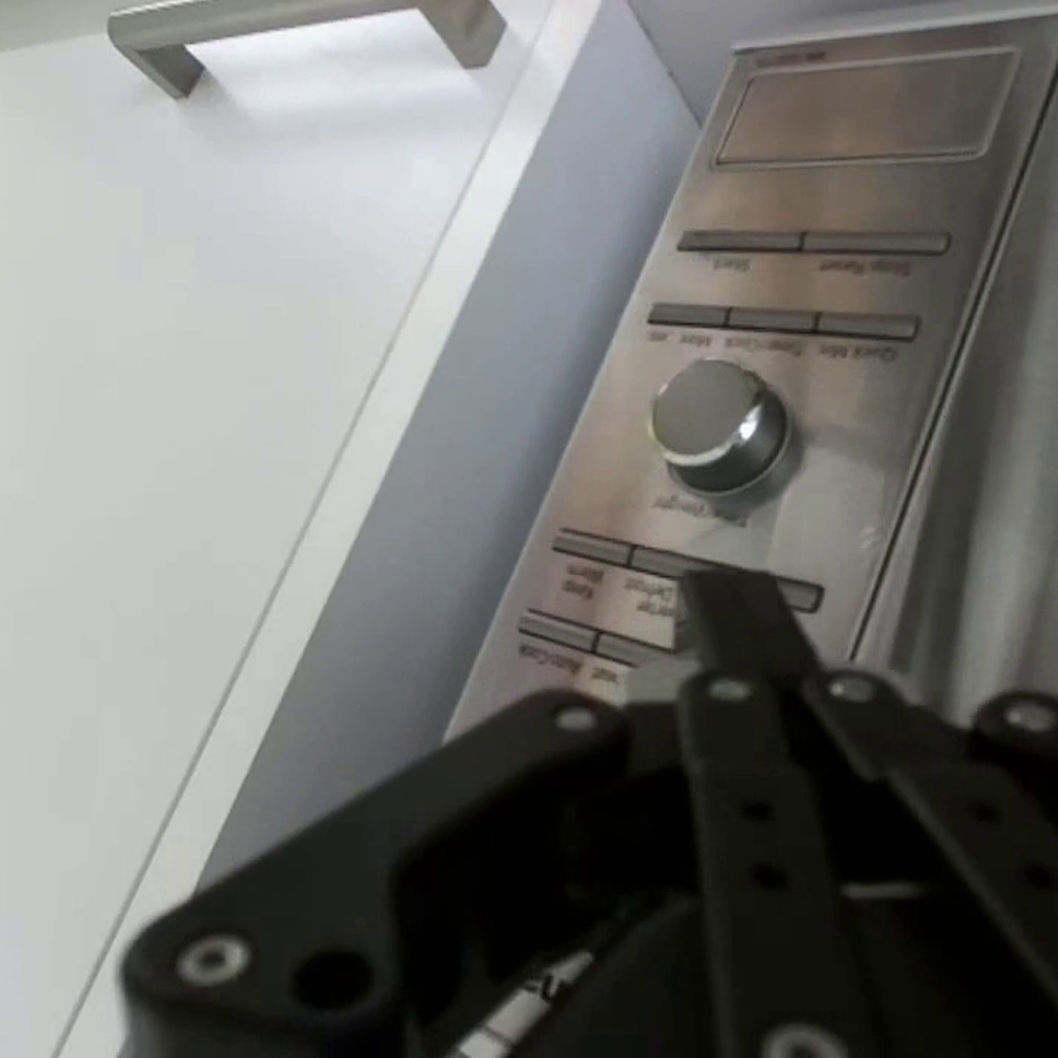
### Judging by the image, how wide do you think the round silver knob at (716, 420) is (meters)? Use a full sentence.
The round silver knob at (716, 420) has a width of 0.031 meters.

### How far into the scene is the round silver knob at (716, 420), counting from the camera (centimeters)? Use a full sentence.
The round silver knob at (716, 420) has a depth from the camera of 23.1 centimeters.

